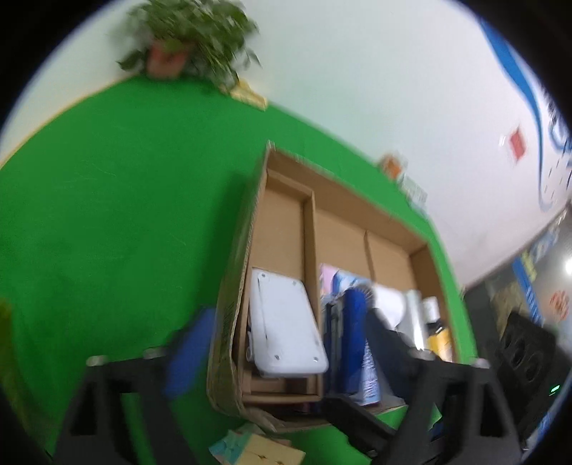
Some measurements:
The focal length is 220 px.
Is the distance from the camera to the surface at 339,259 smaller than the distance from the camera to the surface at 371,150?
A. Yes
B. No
A
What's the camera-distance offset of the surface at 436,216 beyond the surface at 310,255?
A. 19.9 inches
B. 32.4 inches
B
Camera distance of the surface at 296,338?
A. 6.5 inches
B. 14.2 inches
A
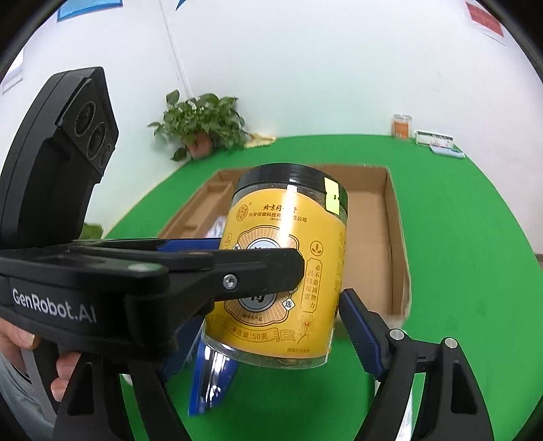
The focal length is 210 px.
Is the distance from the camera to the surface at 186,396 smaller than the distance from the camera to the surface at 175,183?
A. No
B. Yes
B
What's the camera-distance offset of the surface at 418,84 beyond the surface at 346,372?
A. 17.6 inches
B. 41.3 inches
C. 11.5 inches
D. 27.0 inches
C
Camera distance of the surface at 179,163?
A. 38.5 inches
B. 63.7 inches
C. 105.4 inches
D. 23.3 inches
A
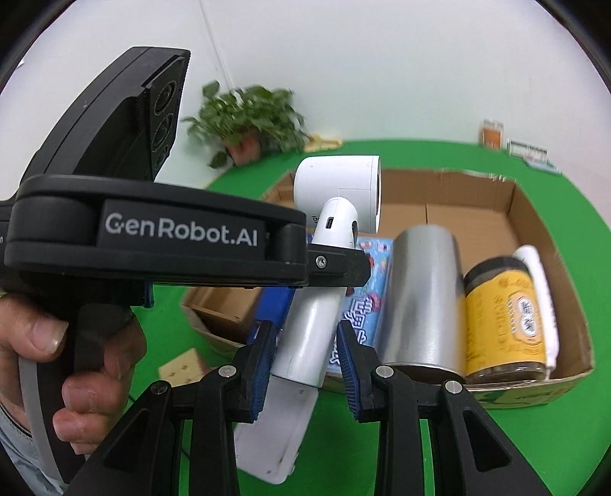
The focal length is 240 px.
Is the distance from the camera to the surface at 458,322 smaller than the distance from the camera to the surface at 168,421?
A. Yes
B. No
B
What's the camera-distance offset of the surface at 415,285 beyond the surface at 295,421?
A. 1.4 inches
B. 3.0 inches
B
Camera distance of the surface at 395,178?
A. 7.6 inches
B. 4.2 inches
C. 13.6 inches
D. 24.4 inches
C
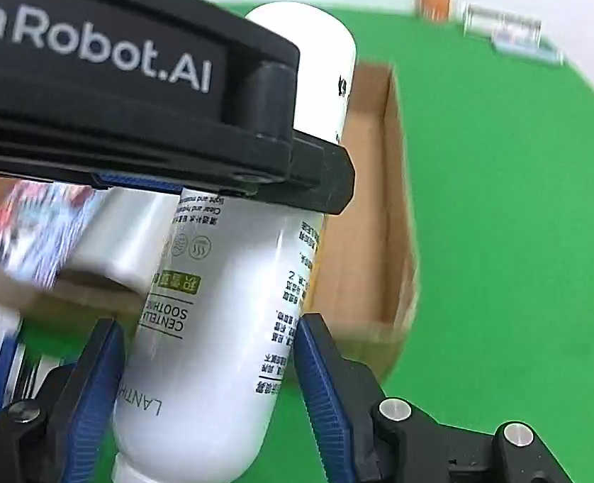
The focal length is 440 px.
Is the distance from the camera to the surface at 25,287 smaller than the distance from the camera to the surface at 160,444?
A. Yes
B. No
B
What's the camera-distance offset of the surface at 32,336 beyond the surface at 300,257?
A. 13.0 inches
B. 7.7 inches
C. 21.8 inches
B
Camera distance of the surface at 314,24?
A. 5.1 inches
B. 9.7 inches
A
